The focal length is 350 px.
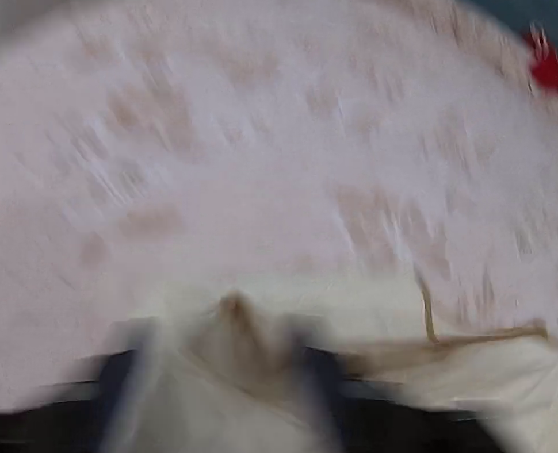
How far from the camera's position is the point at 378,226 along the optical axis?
335 mm

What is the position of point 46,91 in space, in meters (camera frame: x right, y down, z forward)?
(-0.236, -0.146, 0.294)

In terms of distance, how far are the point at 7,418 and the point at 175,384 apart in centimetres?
14.4

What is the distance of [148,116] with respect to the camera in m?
0.317

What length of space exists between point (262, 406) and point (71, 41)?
46.9 centimetres

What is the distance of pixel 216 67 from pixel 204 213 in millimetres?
238

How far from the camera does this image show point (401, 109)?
1.687 ft

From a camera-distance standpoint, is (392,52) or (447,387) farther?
(392,52)

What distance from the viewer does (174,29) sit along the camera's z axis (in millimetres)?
448

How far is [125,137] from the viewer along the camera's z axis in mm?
292

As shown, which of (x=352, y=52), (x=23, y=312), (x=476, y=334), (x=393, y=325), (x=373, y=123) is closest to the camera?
(x=23, y=312)

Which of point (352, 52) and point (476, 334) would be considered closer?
point (476, 334)

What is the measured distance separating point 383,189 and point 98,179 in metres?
0.281

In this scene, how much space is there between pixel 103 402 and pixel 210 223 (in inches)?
8.02

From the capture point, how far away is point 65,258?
0.207 metres

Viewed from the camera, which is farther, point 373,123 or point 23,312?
point 373,123

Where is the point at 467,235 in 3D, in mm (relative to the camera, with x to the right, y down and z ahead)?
(225, 9, 379)

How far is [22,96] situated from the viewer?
279mm

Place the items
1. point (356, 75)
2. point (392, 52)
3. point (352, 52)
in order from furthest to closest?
1. point (392, 52)
2. point (352, 52)
3. point (356, 75)

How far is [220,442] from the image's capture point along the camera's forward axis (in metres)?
0.177

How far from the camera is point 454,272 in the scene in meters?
0.335

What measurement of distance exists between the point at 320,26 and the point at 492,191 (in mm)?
458

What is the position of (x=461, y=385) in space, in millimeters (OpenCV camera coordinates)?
(148, 120, 232)
